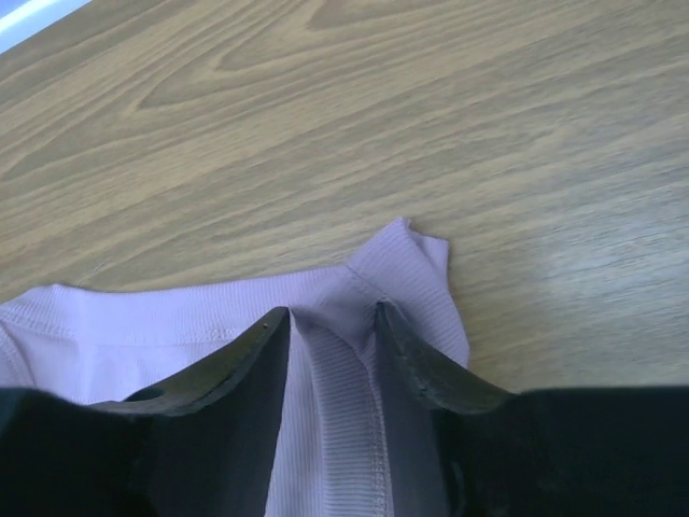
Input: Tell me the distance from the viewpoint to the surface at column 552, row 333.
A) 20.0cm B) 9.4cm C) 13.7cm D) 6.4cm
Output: C
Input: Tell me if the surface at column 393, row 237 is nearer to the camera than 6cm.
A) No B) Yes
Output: A
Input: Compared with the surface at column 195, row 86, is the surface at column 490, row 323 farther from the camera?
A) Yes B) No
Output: B
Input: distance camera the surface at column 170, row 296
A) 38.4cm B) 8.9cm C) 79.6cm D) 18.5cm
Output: D
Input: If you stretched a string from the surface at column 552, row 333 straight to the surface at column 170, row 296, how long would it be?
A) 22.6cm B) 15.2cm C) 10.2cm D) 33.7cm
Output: B
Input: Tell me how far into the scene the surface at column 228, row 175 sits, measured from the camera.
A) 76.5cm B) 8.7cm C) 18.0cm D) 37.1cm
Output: C
